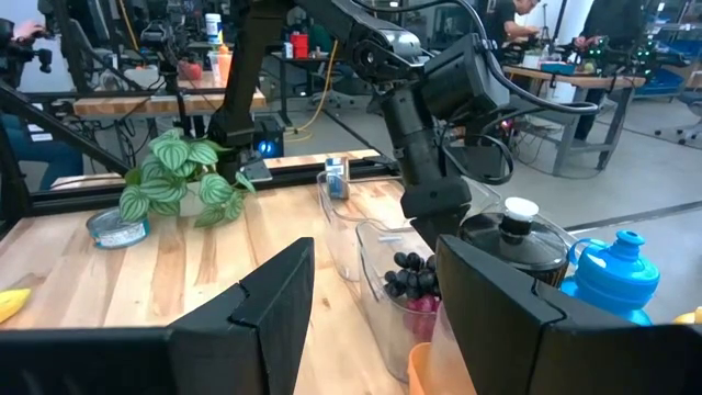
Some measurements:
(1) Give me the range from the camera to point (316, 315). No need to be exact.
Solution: 45 centimeters
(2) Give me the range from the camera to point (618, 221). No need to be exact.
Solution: 235 centimeters
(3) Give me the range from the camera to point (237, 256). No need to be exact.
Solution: 56 centimeters
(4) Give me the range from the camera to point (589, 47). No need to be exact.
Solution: 282 centimeters
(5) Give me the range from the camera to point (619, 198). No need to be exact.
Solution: 266 centimeters
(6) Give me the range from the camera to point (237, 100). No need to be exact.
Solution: 62 centimeters
